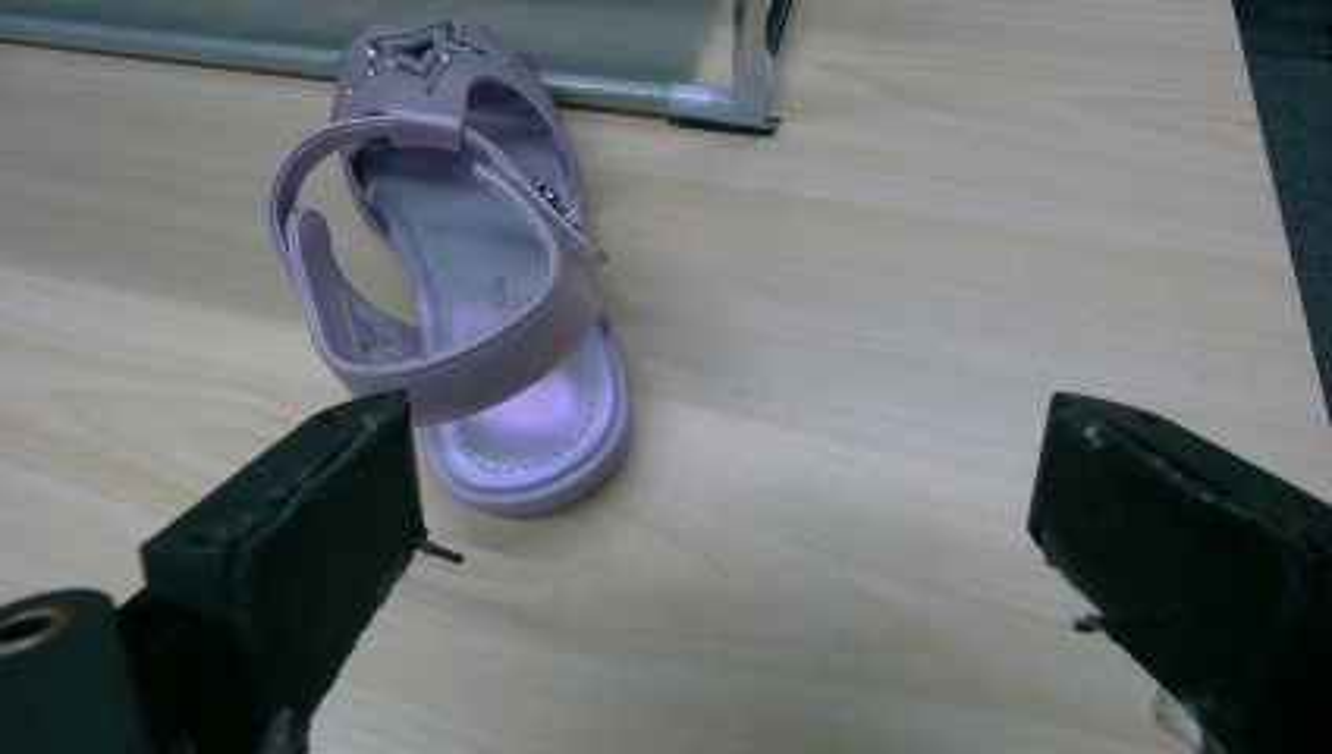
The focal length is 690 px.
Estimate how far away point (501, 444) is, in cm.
17.4
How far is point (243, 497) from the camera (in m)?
0.064
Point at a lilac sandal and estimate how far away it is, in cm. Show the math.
Location: (447, 136)
Edges: (307, 312), (585, 234)
Apparent size = sqrt((585 - 307)^2 + (312 - 234)^2) = 289 px
Real size ≈ 6.3 cm
Depth = focal length * real size / apparent size = 690 * 6.3 / 289 = 15.0 cm
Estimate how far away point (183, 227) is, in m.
0.238
